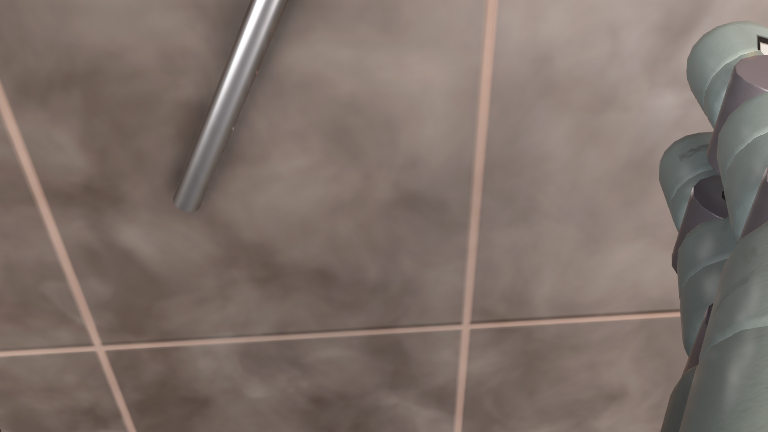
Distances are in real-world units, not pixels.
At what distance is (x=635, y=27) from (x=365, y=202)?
11.1 cm

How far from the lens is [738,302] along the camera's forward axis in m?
0.06

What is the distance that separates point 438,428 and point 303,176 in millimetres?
164

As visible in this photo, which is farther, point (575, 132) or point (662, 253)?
point (662, 253)

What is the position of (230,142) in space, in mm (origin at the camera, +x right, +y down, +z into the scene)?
(-54, -26, 229)

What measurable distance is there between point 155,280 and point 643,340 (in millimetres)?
218

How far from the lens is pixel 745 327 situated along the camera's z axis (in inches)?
2.37

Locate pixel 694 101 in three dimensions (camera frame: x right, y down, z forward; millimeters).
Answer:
(110, -40, 231)

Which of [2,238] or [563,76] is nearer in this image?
[563,76]

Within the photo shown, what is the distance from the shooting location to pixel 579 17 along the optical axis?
0.691 feet

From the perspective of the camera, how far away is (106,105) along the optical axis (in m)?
0.22

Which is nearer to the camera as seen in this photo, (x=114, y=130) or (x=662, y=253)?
(x=114, y=130)

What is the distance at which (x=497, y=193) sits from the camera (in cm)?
24.9

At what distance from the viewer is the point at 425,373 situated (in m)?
0.31

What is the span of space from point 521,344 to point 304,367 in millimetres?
100

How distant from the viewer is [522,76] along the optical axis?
221 millimetres

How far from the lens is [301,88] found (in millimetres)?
219

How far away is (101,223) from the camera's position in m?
0.25

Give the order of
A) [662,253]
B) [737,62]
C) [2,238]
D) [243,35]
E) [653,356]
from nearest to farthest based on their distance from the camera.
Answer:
[737,62] → [243,35] → [2,238] → [662,253] → [653,356]

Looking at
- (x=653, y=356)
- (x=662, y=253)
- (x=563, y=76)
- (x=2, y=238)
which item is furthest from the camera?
(x=653, y=356)

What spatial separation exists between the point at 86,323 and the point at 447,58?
0.18 metres

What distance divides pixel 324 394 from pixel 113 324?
0.10m

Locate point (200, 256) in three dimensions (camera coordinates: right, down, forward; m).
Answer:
(-0.072, 0.016, 0.258)
